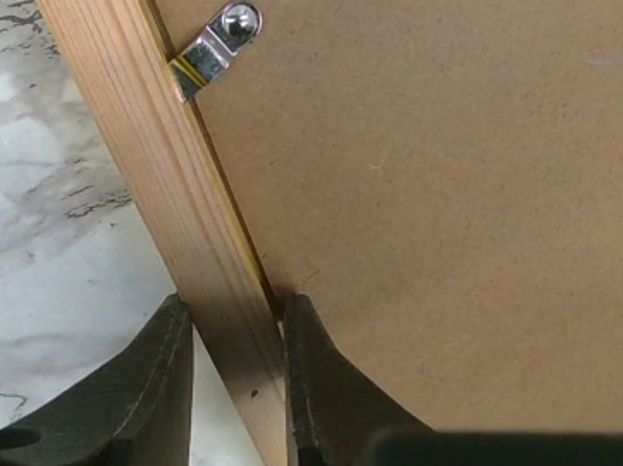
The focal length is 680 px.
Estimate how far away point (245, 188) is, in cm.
13.7
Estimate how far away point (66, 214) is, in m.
0.14
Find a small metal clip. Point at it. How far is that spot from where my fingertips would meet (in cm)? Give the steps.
Where the fingertips would meet: at (240, 310), depth ≈ 14.9 cm
Small metal clip: at (233, 28), depth ≈ 12.3 cm
Ahead = object depth - fingertip depth = 12.3 - 14.9 = -2.6 cm
Right of the fingertips ≈ 0.0 cm
Down from the fingertips ≈ -5.5 cm
Distance = sqrt(ahead^2 + right^2 + down^2) = sqrt((-2.6)^2 + 0.0^2 + (-5.5)^2) = 6.1 cm
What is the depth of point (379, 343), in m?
0.16
